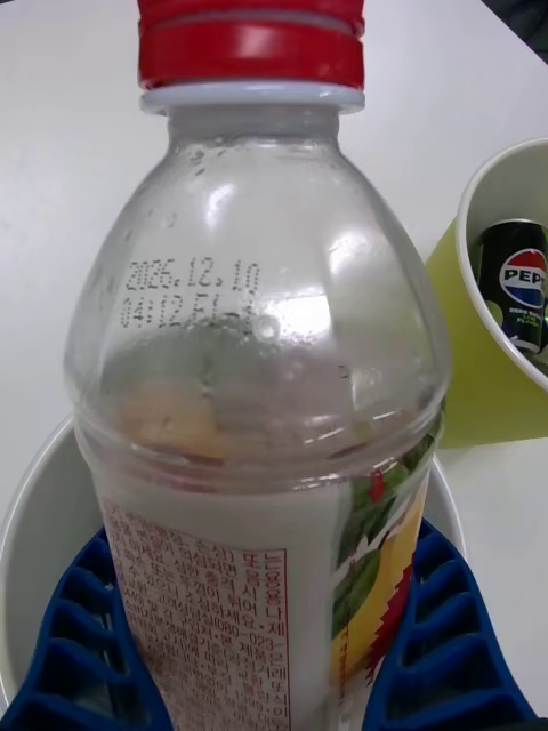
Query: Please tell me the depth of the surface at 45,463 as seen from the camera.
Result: Approximately 7.7 inches
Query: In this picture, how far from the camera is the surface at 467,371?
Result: Approximately 11.8 inches
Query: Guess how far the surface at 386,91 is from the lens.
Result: Approximately 22.9 inches
